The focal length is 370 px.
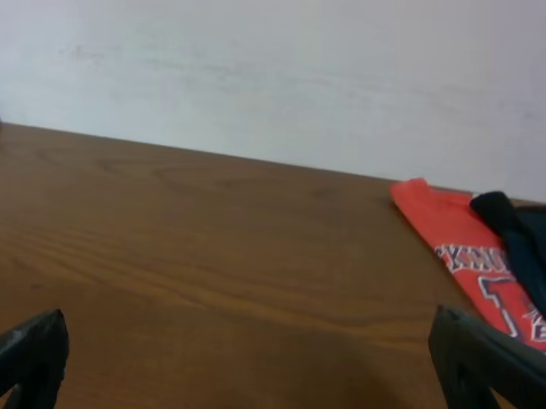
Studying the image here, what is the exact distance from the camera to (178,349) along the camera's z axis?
287mm

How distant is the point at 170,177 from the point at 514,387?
511 mm

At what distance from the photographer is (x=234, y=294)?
34.8cm

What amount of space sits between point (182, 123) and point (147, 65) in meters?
0.103

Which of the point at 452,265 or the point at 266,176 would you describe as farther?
the point at 266,176

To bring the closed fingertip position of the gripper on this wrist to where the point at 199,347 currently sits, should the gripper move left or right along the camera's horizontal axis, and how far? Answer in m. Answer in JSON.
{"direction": "left", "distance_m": 0.052}

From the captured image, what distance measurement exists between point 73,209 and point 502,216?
53.5cm

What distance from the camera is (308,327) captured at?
1.065 ft

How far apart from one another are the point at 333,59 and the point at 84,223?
0.394 meters

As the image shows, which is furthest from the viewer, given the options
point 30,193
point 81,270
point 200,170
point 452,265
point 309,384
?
point 200,170

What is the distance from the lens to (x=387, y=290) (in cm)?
37.9

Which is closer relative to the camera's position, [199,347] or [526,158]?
[199,347]

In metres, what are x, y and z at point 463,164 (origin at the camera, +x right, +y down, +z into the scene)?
(0.287, -0.061, 0.579)

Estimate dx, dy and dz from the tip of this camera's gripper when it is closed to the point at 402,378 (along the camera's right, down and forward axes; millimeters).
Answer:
(106, 100, 197)

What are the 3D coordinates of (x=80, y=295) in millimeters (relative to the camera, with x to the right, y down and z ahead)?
(-174, 83, 320)

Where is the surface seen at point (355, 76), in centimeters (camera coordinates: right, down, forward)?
(11.6, -18.2, 53.2)

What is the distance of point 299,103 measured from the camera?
1.834ft

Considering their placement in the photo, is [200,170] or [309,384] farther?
[200,170]

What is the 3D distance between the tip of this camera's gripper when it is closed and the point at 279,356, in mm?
218

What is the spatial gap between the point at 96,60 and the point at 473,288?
60.9cm

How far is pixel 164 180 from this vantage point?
52.5cm

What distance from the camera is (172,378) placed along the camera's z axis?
0.867 feet

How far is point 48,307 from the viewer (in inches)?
11.96

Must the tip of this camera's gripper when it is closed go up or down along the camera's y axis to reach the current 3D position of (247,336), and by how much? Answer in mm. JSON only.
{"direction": "down", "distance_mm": 76}

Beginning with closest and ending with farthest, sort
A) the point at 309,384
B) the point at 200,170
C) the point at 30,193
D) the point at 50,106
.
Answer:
the point at 309,384
the point at 30,193
the point at 200,170
the point at 50,106

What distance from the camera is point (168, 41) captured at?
0.540 metres

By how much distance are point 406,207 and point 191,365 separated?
36.5 centimetres
